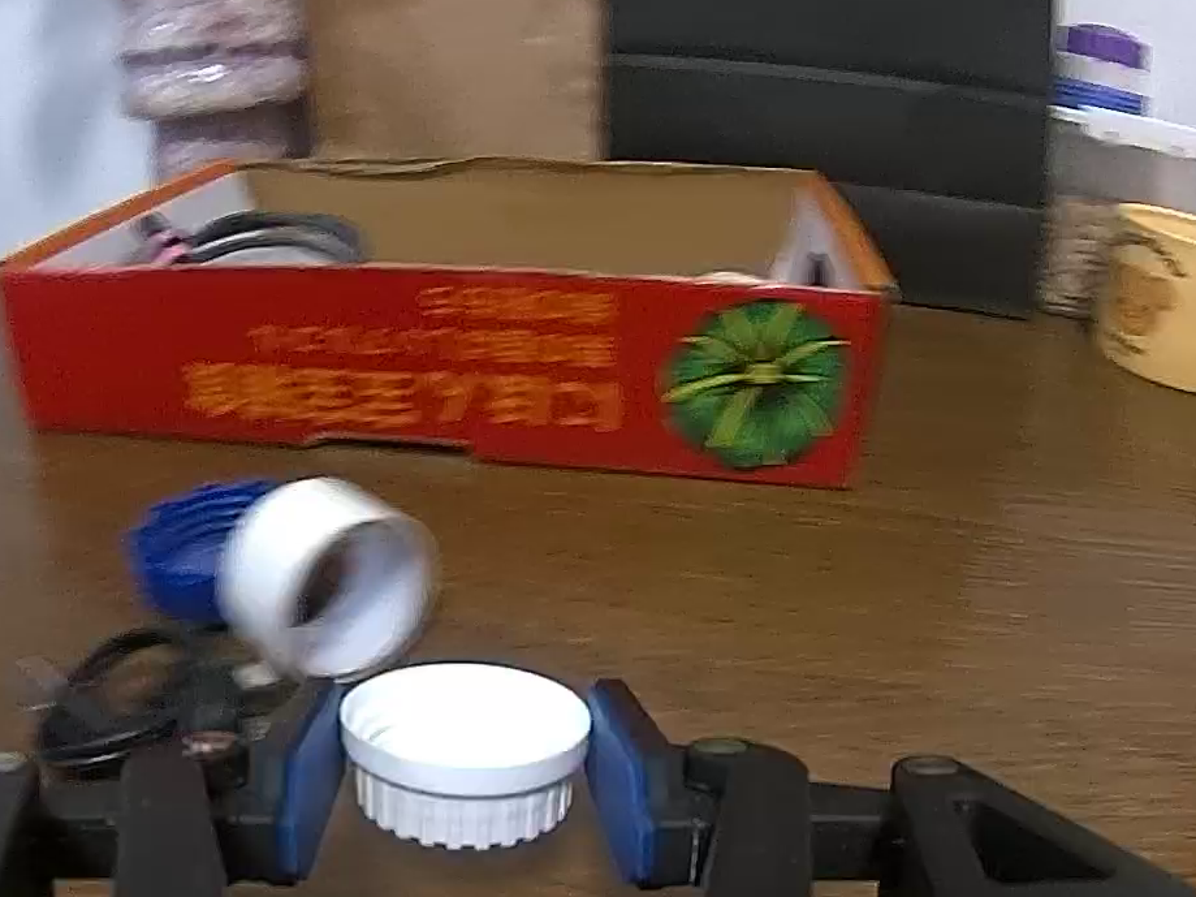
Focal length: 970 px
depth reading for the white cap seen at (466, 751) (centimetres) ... 12.1
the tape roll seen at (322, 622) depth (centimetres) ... 23.8
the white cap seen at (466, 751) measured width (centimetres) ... 3.1
